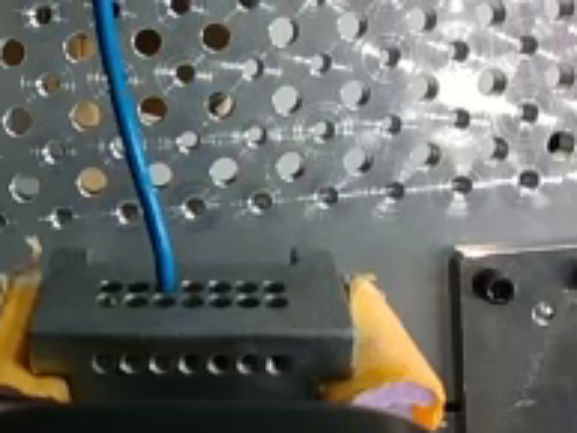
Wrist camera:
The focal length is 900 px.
- distance camera the surface at (189, 252)
- 27.1 centimetres
- Estimate depth: the surface at (533, 82).
- 27.6 centimetres
- Tell me how far it is between the surface at (189, 252) and the surface at (315, 46).
- 7.2 centimetres
- how far is the surface at (366, 213) from the surface at (533, 82) in real life
- 6.2 centimetres
- Straight-line distance, the surface at (16, 13) to the surface at (494, 309)?
- 16.7 centimetres
- Distance of the surface at (366, 213) from the lens?
- 27.6 centimetres
